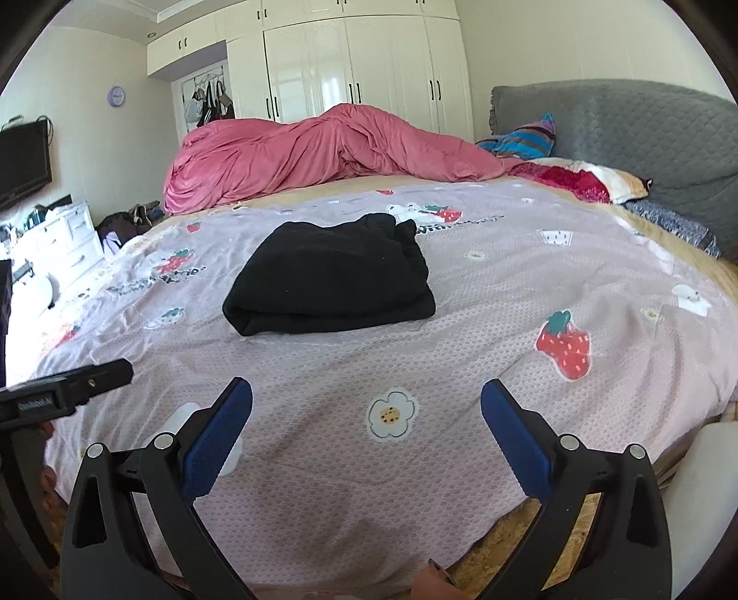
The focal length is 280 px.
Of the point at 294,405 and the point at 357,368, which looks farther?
the point at 357,368

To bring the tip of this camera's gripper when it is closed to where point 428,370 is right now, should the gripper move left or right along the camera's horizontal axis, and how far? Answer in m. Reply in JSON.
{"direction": "right", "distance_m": 0.043}

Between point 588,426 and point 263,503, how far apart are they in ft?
0.672

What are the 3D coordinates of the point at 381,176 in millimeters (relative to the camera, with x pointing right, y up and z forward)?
(66, 586, 1224)

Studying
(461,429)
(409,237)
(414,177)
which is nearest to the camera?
(461,429)

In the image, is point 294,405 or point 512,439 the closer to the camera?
point 512,439

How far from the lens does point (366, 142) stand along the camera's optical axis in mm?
1187

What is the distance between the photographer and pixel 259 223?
61.4 centimetres

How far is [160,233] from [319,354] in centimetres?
107.0

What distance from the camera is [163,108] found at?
2045mm

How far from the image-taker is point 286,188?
1.201 meters

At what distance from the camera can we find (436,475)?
0.132m

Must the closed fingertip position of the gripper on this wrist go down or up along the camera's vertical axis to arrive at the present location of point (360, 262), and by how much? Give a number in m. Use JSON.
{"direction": "up", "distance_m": 0.073}

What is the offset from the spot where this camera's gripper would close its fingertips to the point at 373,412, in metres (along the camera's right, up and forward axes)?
(0.003, -0.034, 0.043)

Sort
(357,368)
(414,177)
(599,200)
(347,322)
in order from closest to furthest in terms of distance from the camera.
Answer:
(357,368) → (347,322) → (599,200) → (414,177)

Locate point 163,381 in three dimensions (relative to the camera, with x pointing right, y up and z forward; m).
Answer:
(-0.193, -0.075, 0.210)

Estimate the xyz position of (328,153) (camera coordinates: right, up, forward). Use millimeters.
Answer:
(-179, 689, 1171)

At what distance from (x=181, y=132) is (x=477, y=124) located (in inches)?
135.94

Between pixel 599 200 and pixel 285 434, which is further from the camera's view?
pixel 599 200

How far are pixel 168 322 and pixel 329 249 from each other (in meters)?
0.244

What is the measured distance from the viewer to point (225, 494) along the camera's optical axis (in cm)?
12.8

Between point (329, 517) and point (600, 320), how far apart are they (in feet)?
0.909

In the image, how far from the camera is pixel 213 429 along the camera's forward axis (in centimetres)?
7.2

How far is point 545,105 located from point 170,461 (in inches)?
76.67

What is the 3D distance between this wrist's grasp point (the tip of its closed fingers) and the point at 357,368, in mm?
77

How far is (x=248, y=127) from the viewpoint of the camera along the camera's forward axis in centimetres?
120.3

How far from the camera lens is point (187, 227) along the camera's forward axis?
71.7cm
